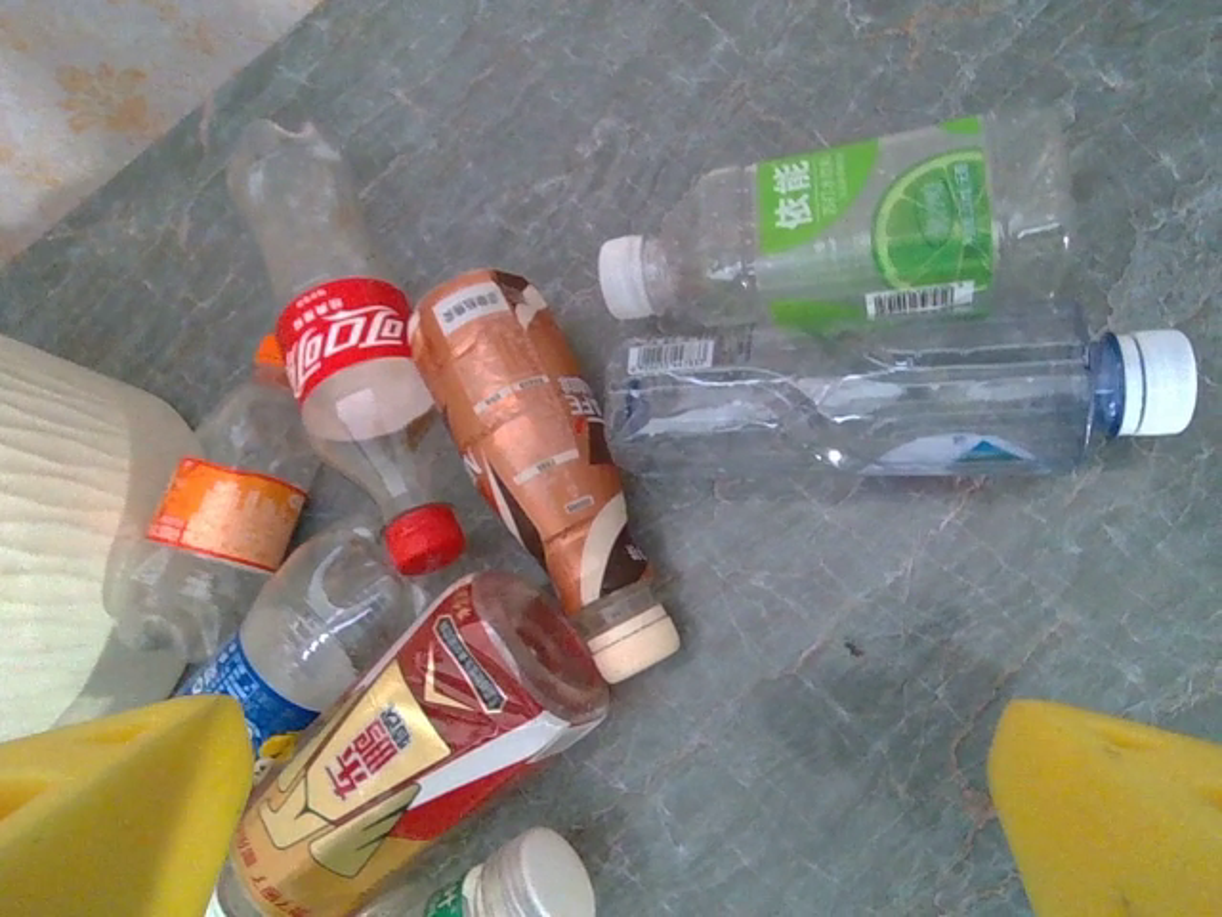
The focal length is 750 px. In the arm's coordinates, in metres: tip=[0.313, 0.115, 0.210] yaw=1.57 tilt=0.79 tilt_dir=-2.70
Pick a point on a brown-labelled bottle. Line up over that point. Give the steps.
Brown-labelled bottle: at (531, 449)
Spot straight below the gripper: (836, 669)
Gap right in the image ≈ -0.095 m
Gap up in the image ≈ 0.078 m
Image right, in the arm's axes = (cos(yaw), sin(yaw)) = (cos(1.57), sin(1.57)) = (0.001, 1.000)
Image up, in the arm's axes = (-sin(yaw), cos(yaw)) = (-1.000, 0.001)
Move = gap right * image right + gap up * image up = -0.095 * (0.001, 1.000) + 0.078 * (-1.000, 0.001) = (-0.078, -0.095) m
Goal = tip + move = (0.313, 0.115) + (-0.078, -0.095) = (0.235, 0.020) m
Distance to move = sqrt((-0.078)^2 + (-0.095)^2) = 0.123 m
Already lined up (within 0.02 m)? 0.123 >= 0.02, so no
